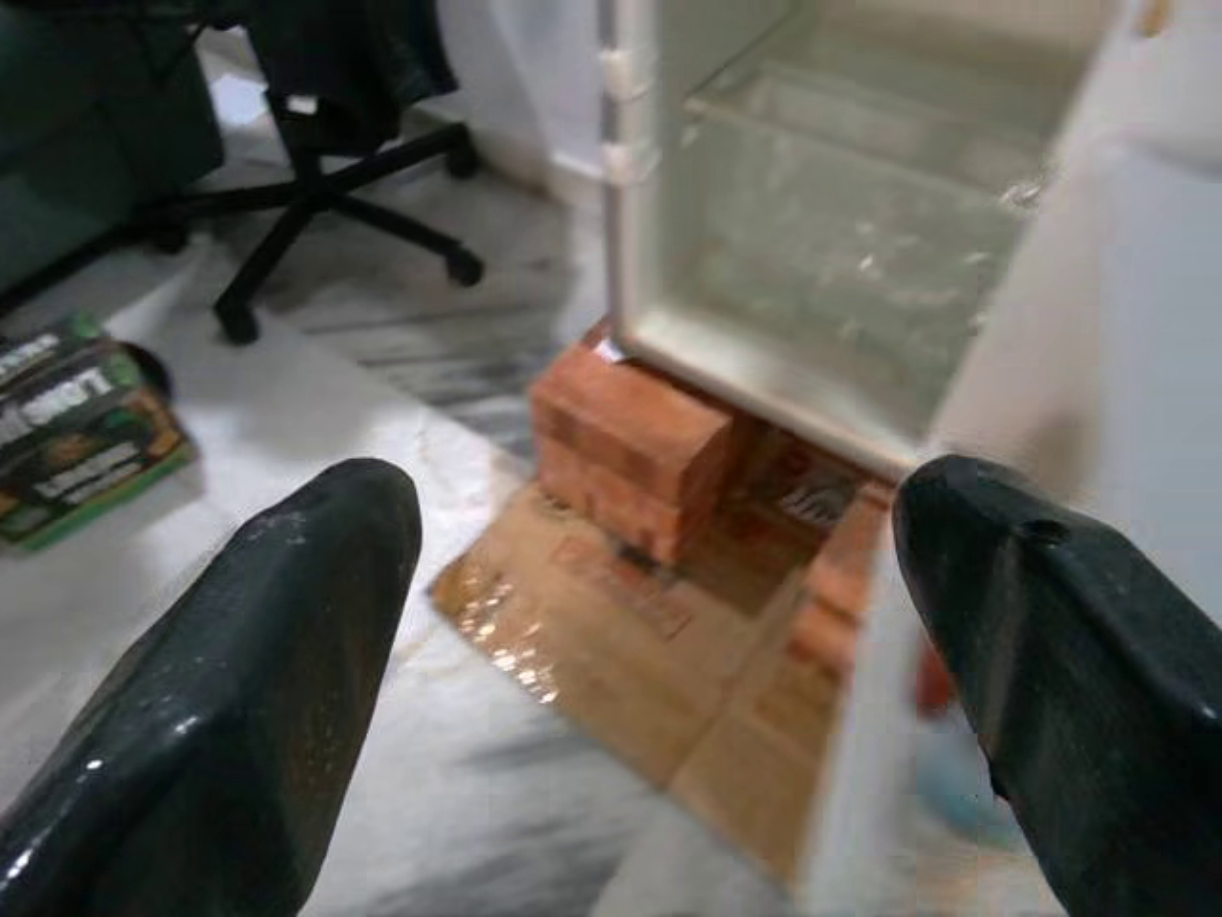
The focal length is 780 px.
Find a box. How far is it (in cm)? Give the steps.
Position in the image: (77, 430)
Opposite edges: (34, 334), (104, 510)
Span in pixels = √((104 - 34)² + (510 - 334)²) = 189 px
Actual span ≈ 23.5 cm
Distance = focal length × actual span / span in pixels = 780 × 23.5 / 189 = 97.0 cm
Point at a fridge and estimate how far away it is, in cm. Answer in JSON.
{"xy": [860, 249], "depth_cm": 70.2}
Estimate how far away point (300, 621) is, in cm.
6.5
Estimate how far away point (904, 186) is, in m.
0.633
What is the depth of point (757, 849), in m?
0.747
